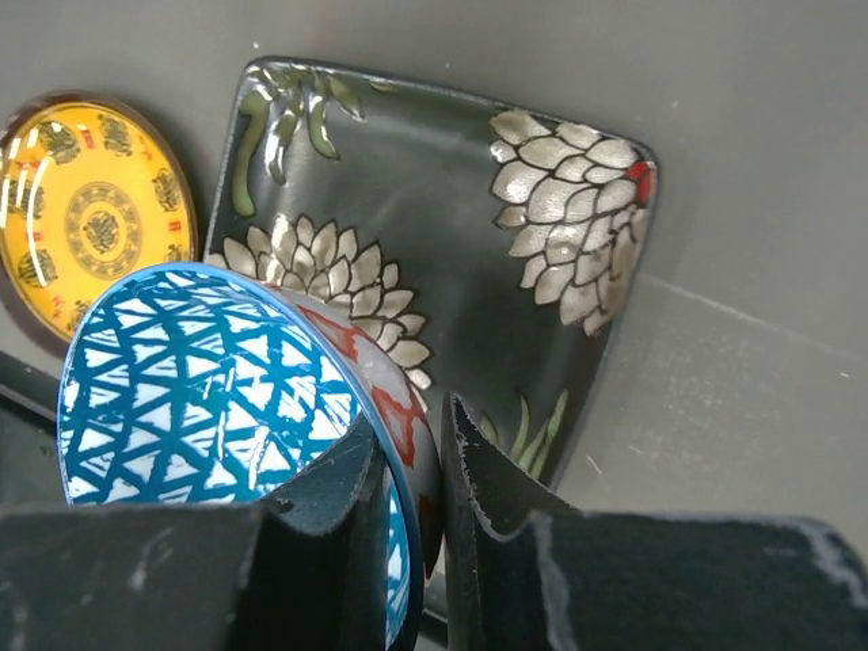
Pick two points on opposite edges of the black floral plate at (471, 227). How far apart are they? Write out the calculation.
Actual size ~ 19.1 cm
Opposite edges: (220, 185), (610, 319)
Size in the image = sqrt((610 - 220)**2 + (319 - 185)**2) = 412 px
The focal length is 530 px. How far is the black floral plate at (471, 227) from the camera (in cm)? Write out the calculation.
Distance from the camera = focal length * actual size / size in the image = 530 * 19.1 / 412 = 24.6 cm
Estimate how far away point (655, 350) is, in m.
0.238
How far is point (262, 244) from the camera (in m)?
0.266
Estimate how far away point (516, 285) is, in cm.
24.0
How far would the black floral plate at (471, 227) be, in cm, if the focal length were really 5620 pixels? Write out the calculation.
Distance from the camera = focal length * actual size / size in the image = 5620 * 19.1 / 412 = 260.5 cm
